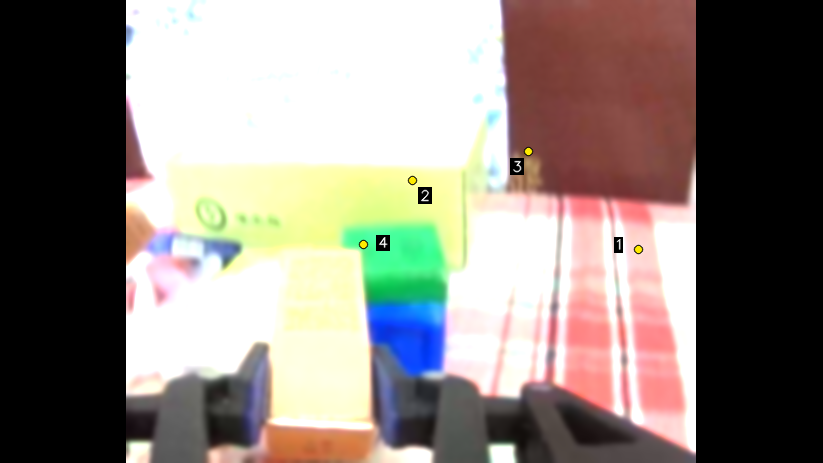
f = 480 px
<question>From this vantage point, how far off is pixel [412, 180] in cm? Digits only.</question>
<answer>35.2</answer>
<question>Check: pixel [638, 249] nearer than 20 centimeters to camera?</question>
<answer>no</answer>
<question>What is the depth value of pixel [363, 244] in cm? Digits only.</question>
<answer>29.6</answer>
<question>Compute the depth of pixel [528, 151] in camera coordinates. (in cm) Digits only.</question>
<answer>49.6</answer>
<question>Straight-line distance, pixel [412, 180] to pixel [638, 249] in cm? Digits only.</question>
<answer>20.9</answer>
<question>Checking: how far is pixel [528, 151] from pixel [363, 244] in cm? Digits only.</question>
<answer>26.7</answer>
